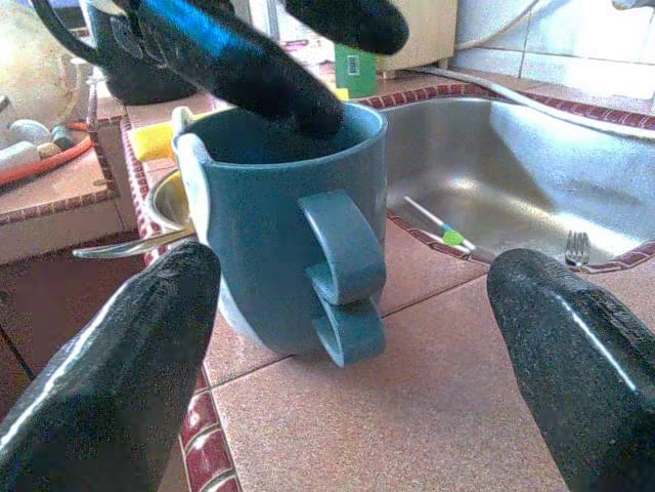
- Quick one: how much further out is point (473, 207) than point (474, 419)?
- 441 mm
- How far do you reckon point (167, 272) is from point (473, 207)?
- 568 mm
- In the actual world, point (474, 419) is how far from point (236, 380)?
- 95 mm
